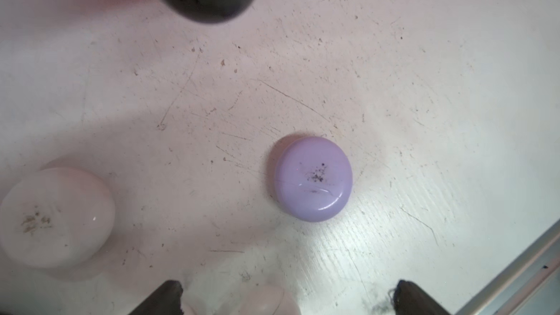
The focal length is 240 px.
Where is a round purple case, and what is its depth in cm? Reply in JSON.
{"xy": [313, 174], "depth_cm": 14.0}
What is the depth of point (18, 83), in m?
0.14
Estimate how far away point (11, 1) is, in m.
0.14
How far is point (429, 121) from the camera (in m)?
0.18
